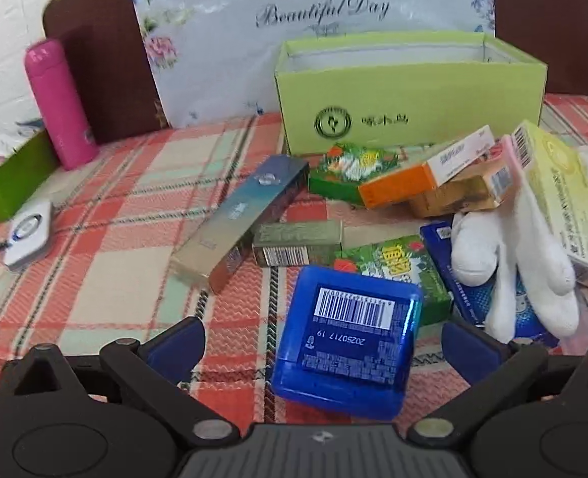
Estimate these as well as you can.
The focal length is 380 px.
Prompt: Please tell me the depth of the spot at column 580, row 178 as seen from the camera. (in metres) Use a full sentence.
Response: The depth of the spot at column 580, row 178 is 0.220 m.

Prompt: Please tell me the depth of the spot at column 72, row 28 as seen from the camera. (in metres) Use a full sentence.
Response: The depth of the spot at column 72, row 28 is 0.413 m.

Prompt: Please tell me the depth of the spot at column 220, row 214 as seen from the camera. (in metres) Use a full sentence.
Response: The depth of the spot at column 220, row 214 is 0.285 m.

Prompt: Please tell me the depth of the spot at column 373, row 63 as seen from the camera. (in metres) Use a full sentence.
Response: The depth of the spot at column 373, row 63 is 0.444 m.

